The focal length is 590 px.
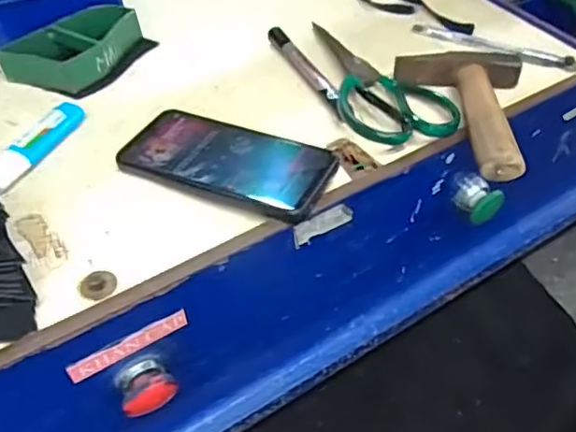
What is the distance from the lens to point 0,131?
0.50 metres

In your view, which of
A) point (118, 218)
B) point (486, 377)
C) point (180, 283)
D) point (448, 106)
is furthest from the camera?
point (486, 377)

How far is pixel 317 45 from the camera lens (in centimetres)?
58.4

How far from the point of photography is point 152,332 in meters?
0.41

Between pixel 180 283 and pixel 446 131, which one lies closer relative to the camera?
pixel 180 283

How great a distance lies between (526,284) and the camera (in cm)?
70.4

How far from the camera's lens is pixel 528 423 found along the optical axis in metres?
0.59

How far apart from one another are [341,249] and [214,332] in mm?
120

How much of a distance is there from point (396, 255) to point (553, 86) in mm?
213

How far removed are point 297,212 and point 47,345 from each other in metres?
0.17

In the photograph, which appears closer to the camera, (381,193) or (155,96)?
(381,193)

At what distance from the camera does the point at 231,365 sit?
506 millimetres

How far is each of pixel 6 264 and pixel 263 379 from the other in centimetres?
26.5

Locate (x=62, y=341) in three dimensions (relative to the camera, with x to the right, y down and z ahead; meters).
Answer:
(-0.136, 0.076, 0.364)

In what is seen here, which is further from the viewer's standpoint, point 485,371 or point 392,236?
point 485,371

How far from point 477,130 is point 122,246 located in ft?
0.90

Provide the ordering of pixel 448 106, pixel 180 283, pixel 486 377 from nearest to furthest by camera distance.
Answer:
1. pixel 180 283
2. pixel 448 106
3. pixel 486 377

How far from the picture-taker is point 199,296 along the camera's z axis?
0.41 meters

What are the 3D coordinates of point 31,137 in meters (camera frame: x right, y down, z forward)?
(-0.199, -0.061, 0.471)

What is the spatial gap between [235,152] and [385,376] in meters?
0.34

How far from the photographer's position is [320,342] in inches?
22.29

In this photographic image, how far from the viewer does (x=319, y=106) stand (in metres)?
0.52

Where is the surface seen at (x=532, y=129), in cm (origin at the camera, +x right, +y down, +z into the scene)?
(22.6, -8.0, 53.3)
